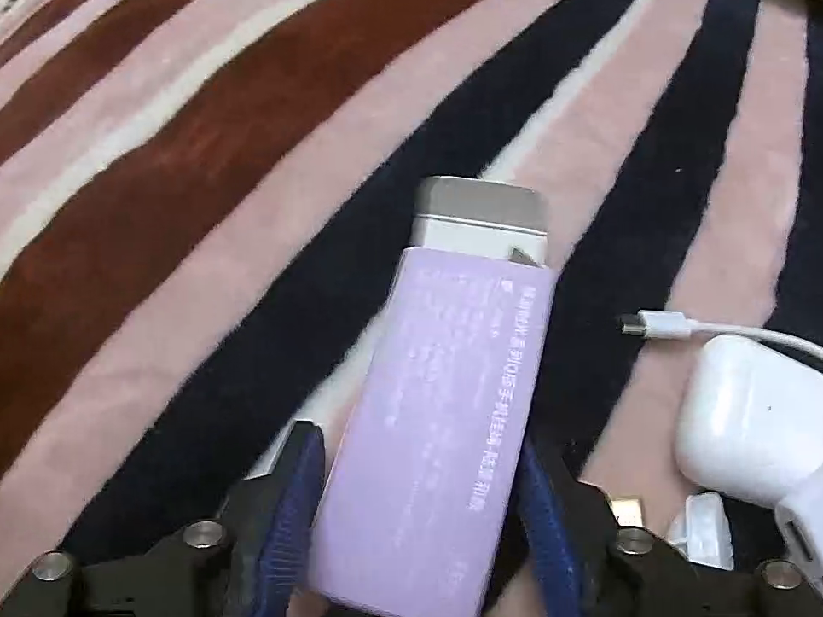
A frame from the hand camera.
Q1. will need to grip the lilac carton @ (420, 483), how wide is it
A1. about 37 millimeters

